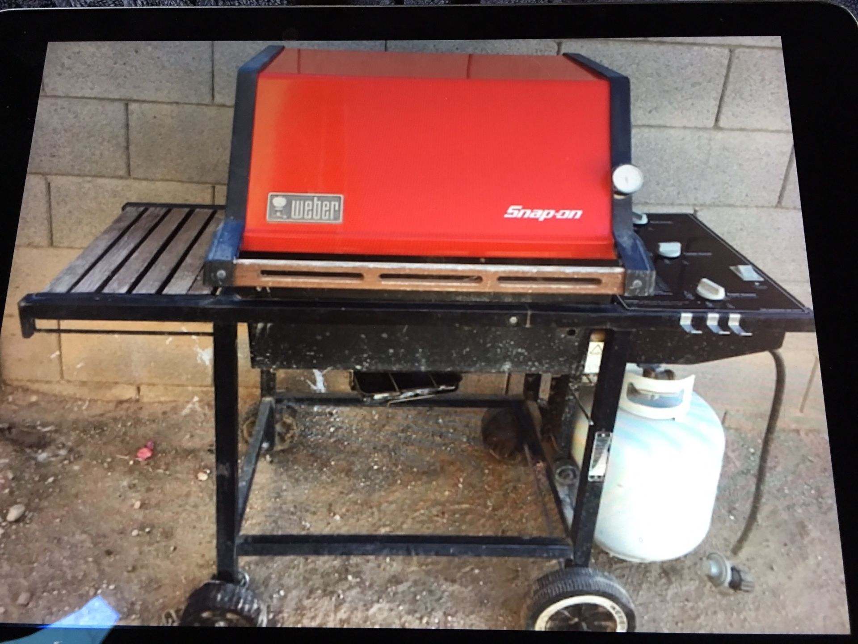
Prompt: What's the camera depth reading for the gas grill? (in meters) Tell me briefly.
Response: 1.75 m from the camera.

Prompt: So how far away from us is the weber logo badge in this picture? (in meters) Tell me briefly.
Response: 1.73 m from the camera.

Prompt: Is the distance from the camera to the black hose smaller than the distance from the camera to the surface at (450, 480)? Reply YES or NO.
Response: YES

